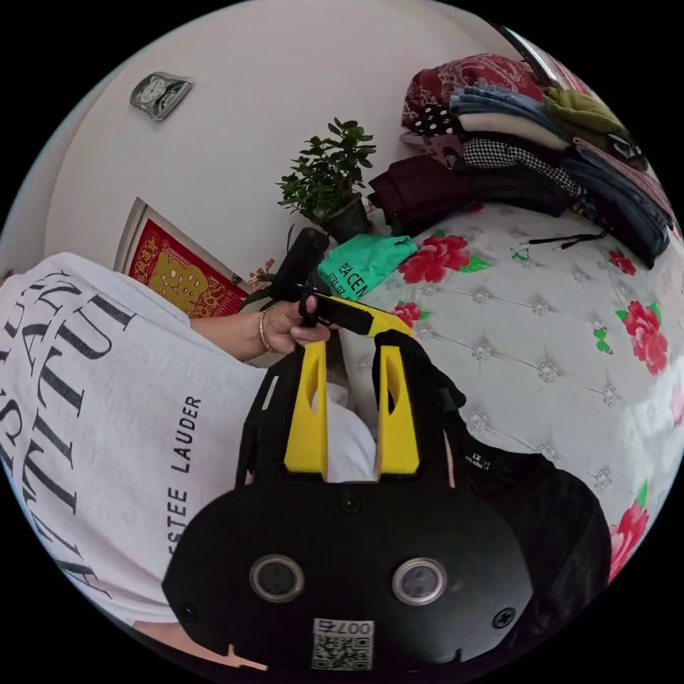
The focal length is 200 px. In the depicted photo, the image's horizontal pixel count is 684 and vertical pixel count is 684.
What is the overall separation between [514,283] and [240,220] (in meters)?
1.545

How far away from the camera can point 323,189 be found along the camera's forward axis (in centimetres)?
60.6

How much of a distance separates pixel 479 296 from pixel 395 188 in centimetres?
46.1

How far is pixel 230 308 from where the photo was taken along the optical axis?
1644 mm

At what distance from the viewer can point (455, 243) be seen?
48.5 centimetres

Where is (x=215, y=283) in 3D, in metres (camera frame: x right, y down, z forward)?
(-1.116, -0.570, 1.490)

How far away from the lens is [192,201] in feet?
3.006

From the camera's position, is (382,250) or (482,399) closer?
(482,399)

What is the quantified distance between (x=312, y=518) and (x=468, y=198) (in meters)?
0.805

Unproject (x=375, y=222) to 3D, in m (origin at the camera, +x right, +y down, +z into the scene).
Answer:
(0.152, -0.584, 0.818)

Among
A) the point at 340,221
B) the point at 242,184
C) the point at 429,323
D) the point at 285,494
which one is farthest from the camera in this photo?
the point at 242,184

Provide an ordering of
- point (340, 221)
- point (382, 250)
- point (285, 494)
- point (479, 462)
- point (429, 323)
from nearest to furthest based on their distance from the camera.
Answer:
point (285, 494)
point (479, 462)
point (429, 323)
point (382, 250)
point (340, 221)

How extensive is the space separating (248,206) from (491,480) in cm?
167.2

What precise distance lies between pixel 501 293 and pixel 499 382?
20.3cm

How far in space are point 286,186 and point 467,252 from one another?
0.678 meters

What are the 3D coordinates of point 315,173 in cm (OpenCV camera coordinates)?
(-11.4, -71.2, 62.7)

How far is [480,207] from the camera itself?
1.601 feet

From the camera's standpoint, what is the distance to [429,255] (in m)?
0.525

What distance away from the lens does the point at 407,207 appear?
497mm

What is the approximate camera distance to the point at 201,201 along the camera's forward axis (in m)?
0.943

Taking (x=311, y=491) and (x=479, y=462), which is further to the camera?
(x=479, y=462)

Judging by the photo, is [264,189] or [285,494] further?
[264,189]

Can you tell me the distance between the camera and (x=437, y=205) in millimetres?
491
